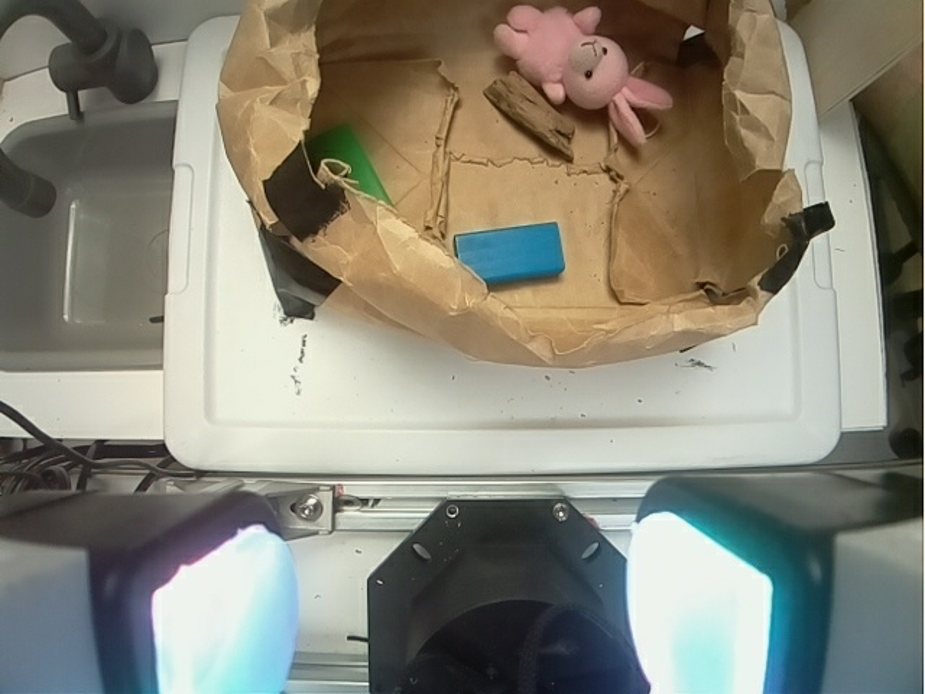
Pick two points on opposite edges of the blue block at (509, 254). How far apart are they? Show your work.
True size ≈ 3.2 cm
Opposite edges: (506, 229), (513, 283)
Size in the image = √((513 - 506)² + (283 - 229)²) = 54 px
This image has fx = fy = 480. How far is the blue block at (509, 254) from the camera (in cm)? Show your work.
Depth = focal length × true size / size in the image = 480 × 3.2 / 54 = 28.4 cm
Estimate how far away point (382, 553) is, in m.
0.281
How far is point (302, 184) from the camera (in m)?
0.170
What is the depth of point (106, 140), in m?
0.307
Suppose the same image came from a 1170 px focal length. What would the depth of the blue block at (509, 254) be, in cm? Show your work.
Depth = focal length × true size / size in the image = 1170 × 3.2 / 54 = 69.3 cm
